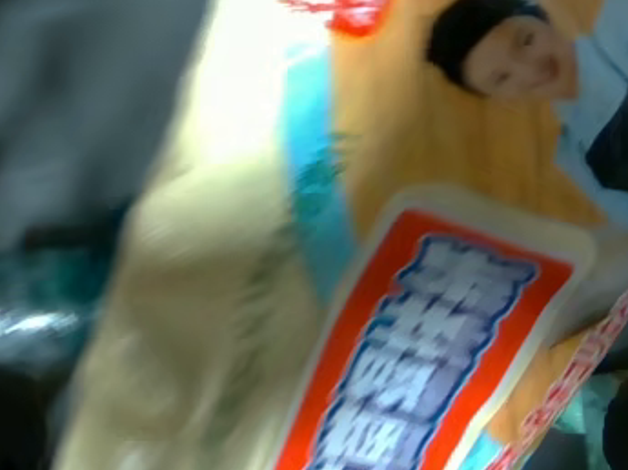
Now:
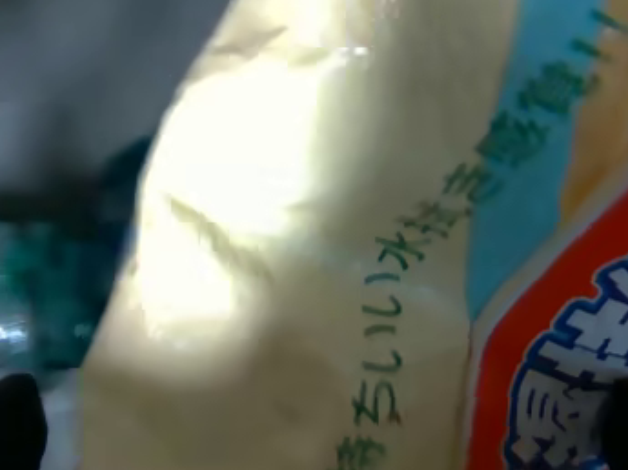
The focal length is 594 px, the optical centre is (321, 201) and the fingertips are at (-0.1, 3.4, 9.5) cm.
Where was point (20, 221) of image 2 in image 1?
[66, 246]
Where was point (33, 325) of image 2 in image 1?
[80, 313]
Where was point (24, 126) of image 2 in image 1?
[68, 176]
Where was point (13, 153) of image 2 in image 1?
[61, 195]
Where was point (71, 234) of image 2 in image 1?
[100, 253]
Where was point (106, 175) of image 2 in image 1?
[118, 208]
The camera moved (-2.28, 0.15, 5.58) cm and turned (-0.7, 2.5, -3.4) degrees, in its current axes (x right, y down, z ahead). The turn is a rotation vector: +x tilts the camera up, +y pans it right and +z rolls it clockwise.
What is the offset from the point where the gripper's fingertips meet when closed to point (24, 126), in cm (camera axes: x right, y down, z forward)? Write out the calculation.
Same point in image 1: (68, 176)
Lens distortion: small
With the camera's turn undone = (68, 176) rotated by (0.7, -2.5, 3.4) degrees = (39, 152)
Parallax in y = 152 - 126 = 26 px
Pixels from centre = 152 - 201 = -49 px
Depth = (focal length × move down - pixels from centre × move ahead) / parallax = (594 × 0.15 - (-49) × 5.58) / 26 = (89.1 - (-273.42)) / 26 = 362.52 / 26 = 13.9 cm
Right of the camera = (x - centre x) × depth / focal length = (24 - 321) × 13.9 / 594 = -7.0 cm
Down from the camera = (y - centre y) × depth / focal length = (126 - 201) × 13.9 / 594 = -1.8 cm
From the fingertips = (right, down, depth) - fingertips = (-7.0, -1.8, 13.9) - (-0.1, 3.4, 9.5) = (-6.9, -5.2, 4.4) cm
Would closing now pinch that exact spot? no
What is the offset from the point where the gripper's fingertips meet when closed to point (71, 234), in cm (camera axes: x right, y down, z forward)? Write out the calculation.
Same point in image 1: (100, 253)
Lens distortion: small
With the camera's turn undone = (100, 253) rotated by (0.7, -2.5, 3.4) degrees = (68, 232)
Parallax in x = 68 - 71 = -3 px, too small to triangulate
Estimated depth ≈ 13.1 cm
Right of the camera = (x - centre x) × depth / focal length = (71 - 321) × 13.1 / 594 = -5.5 cm
Down from the camera = (y - centre y) × depth / focal length = (234 - 201) × 13.1 / 594 = 0.7 cm
From the fingertips = (right, down, depth) - fingertips = (-5.5, 0.7, 13.1) - (-0.1, 3.4, 9.5) = (-5.4, -2.7, 3.6) cm
Would closing now pinch that exact spot? no
